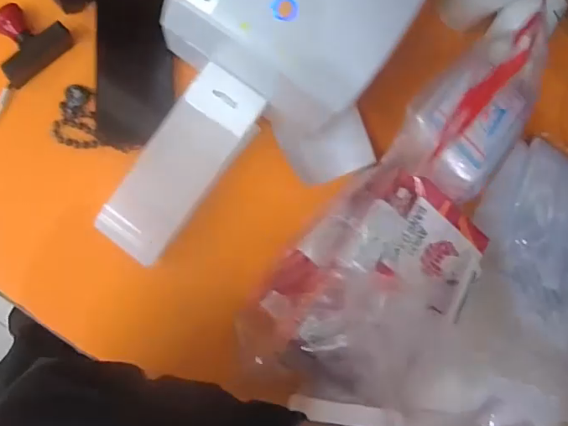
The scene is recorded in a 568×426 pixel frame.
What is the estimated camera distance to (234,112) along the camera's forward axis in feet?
1.439

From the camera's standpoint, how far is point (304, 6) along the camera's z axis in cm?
37.2

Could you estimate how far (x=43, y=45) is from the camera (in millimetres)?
449

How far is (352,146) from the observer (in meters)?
0.509

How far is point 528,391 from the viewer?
1.695 ft

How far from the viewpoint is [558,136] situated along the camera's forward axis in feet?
1.955

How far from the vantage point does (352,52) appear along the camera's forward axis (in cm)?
38.3

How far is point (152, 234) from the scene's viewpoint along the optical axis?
0.449 meters

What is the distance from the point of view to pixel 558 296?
57.6 cm
